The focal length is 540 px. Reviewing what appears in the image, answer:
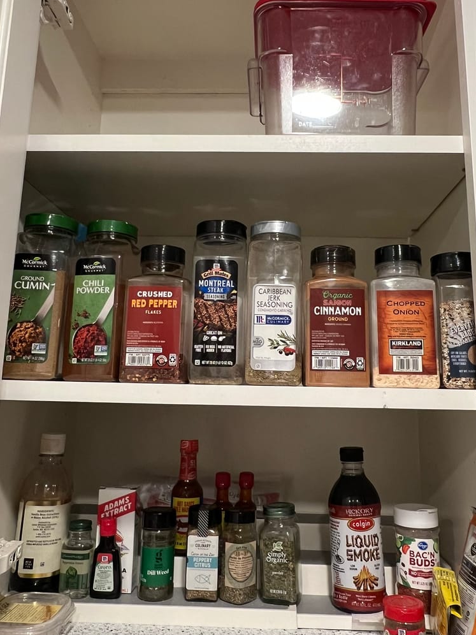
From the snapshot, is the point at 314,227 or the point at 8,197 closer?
the point at 8,197

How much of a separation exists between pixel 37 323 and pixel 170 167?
312mm

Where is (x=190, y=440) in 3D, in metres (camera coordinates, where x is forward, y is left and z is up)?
(0.98, 0.08, -0.22)

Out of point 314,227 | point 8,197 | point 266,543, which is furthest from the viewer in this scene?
point 314,227

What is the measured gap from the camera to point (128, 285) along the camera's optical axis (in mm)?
819

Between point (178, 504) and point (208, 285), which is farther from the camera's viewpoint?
point (178, 504)

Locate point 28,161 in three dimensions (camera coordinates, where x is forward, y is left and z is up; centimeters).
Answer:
(86, 33, 25)

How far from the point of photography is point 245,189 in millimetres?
940

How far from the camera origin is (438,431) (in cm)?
101

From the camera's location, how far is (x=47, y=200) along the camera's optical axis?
102 centimetres

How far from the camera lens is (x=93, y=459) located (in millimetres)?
1177

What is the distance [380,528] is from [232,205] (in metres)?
0.61

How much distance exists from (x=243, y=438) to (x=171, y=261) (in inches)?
18.9

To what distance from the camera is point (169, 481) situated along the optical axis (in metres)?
1.09

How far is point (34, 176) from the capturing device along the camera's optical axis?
915 mm

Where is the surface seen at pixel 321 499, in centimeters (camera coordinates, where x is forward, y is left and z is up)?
(113, -17, -37)

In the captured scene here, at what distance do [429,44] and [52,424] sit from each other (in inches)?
42.2

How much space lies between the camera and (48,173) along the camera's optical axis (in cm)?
90

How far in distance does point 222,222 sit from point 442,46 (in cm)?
56

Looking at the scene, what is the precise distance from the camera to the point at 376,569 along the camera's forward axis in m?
0.83

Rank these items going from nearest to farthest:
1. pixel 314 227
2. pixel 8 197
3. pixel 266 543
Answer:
pixel 8 197 < pixel 266 543 < pixel 314 227

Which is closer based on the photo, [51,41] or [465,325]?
[465,325]

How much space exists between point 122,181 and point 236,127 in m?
0.43
